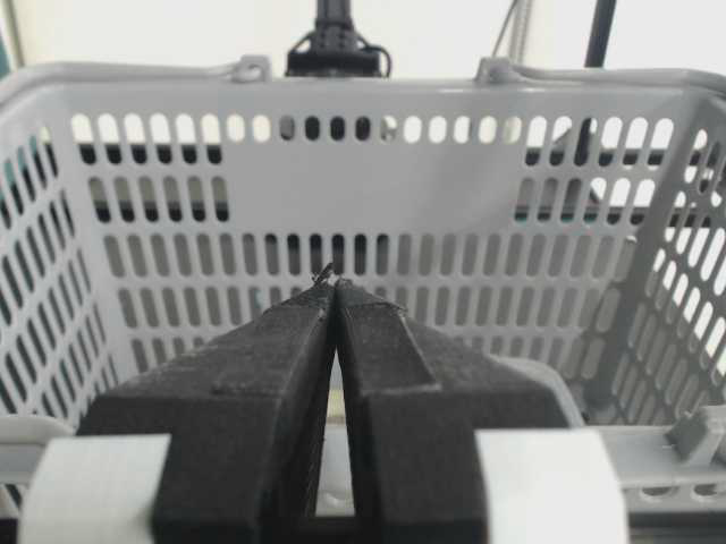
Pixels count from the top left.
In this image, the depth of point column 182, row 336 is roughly 54 cm.
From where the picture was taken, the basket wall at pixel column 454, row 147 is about 47 cm away.
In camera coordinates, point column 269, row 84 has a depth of 43 cm.
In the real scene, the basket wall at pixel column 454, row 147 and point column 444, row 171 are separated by 2 cm, point to point.
